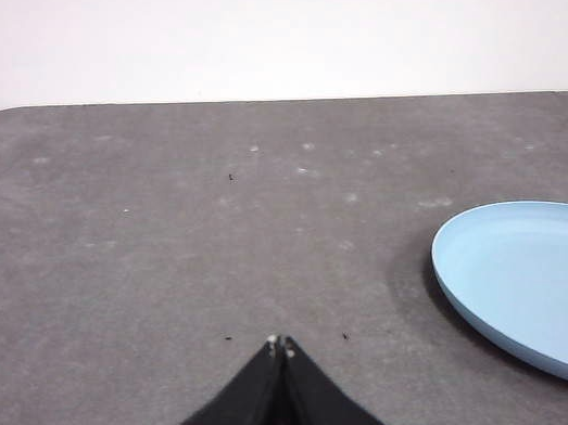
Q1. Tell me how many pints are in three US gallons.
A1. There are 24 US pints in three US gallons.

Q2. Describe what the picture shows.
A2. A light blue plate sits on the right of a worn grey surface in front of a white background, with the tips of a dark gripper at the bottom edge.

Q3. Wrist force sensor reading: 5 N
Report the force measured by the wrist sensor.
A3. 5 N

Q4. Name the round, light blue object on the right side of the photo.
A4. A plate

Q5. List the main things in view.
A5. Blue plate, grey tabletop, dark gripper, white wall

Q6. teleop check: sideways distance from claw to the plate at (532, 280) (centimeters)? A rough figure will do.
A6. 18cm right

